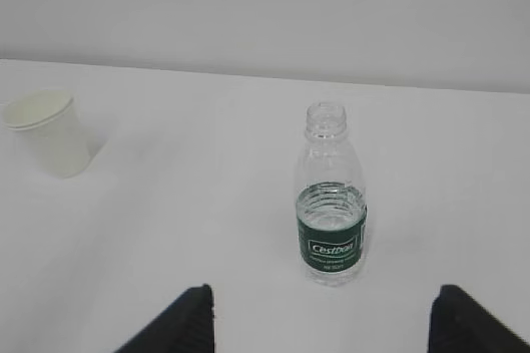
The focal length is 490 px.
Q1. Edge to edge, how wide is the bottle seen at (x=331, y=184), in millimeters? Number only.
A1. 57

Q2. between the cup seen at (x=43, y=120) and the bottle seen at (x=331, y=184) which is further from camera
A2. cup

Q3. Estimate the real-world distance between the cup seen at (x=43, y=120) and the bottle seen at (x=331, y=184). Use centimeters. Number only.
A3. 34.9

